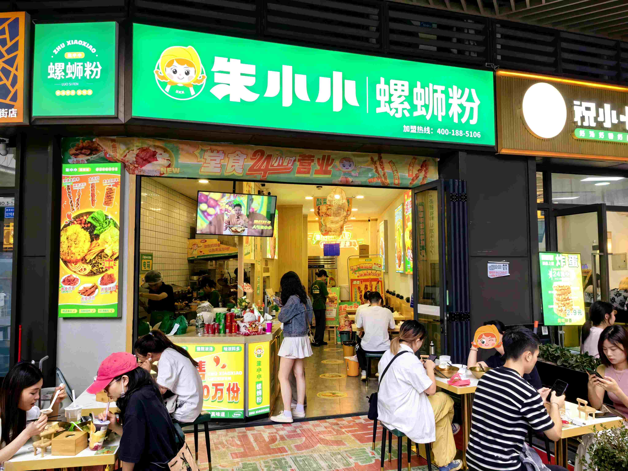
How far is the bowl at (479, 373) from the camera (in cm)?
410.5
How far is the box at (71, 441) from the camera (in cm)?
250.1
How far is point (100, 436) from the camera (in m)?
2.462
